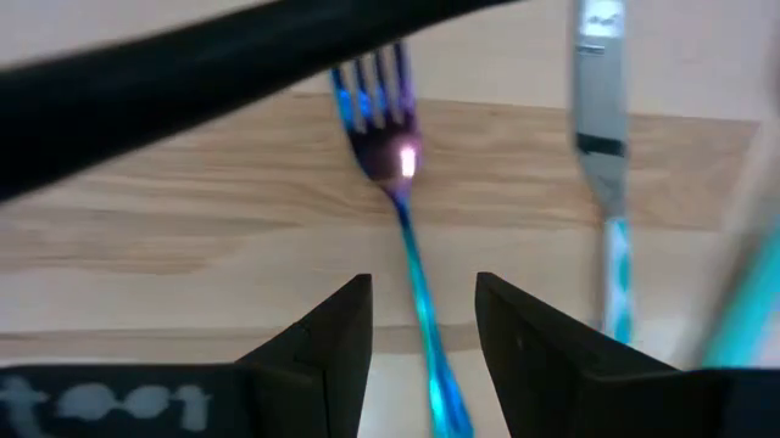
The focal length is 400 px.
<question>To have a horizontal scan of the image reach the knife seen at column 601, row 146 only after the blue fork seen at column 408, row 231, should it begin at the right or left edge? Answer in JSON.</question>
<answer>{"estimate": "left"}</answer>
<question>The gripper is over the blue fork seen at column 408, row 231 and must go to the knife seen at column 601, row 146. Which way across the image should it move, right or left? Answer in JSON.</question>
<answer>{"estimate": "right"}</answer>
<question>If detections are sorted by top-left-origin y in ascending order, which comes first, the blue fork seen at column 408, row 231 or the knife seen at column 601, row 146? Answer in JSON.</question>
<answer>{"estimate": "the knife"}</answer>
